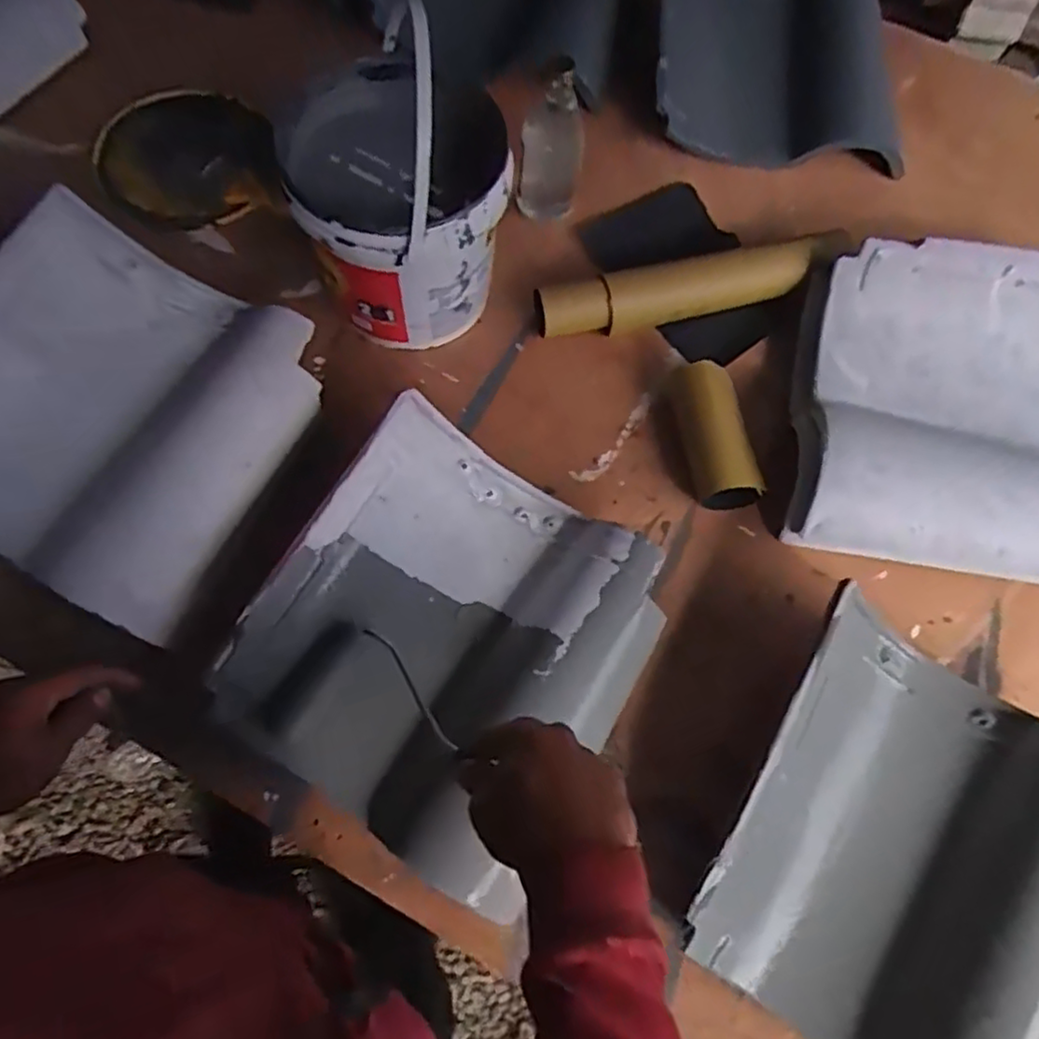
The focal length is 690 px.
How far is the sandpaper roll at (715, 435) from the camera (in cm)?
68.0
